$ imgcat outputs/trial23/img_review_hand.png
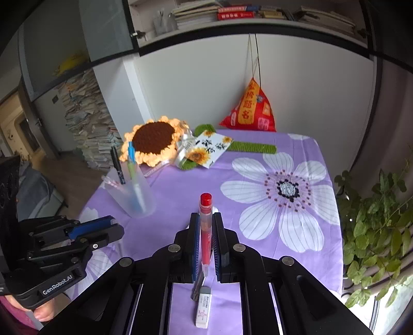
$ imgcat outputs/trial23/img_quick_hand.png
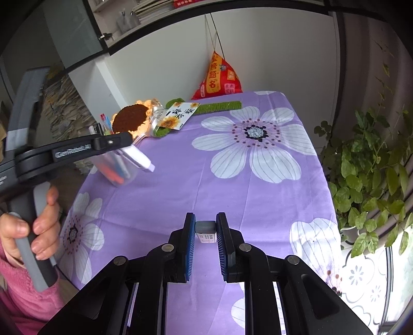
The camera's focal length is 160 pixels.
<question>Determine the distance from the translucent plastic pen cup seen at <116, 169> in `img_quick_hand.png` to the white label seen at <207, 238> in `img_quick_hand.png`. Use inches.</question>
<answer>9.6 inches</answer>
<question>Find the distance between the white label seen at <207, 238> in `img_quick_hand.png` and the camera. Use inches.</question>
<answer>5.1 inches</answer>
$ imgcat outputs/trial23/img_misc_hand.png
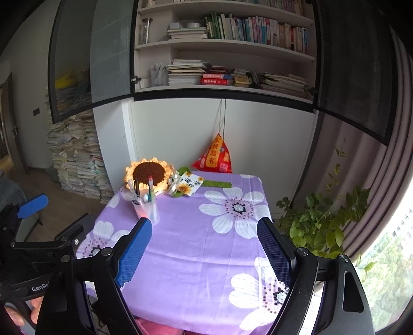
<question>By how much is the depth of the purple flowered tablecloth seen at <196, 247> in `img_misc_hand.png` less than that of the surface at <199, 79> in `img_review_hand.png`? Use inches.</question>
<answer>6.2 inches</answer>
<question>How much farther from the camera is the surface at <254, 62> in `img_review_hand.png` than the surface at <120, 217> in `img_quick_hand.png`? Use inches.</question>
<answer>7.4 inches</answer>
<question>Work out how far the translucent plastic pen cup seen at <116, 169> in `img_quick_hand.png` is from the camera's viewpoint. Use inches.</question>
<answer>11.1 inches</answer>
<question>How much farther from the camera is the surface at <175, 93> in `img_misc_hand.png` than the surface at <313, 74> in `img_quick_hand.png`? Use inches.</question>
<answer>10.8 inches</answer>
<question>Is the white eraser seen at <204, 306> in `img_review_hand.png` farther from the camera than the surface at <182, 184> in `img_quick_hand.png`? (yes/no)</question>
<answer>No</answer>
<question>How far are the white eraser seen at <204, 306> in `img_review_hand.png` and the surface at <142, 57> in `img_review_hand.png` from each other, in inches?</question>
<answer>33.0 inches</answer>
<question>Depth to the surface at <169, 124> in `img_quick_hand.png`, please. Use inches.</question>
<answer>14.6 inches</answer>
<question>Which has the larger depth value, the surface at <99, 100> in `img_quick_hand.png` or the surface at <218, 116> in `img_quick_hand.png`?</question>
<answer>The surface at <99, 100> in `img_quick_hand.png`</answer>
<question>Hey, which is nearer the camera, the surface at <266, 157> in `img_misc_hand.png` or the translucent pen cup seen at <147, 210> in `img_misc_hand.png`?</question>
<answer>The translucent pen cup seen at <147, 210> in `img_misc_hand.png`</answer>
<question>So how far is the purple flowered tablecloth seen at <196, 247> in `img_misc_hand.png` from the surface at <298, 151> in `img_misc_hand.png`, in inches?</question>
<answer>31.1 inches</answer>
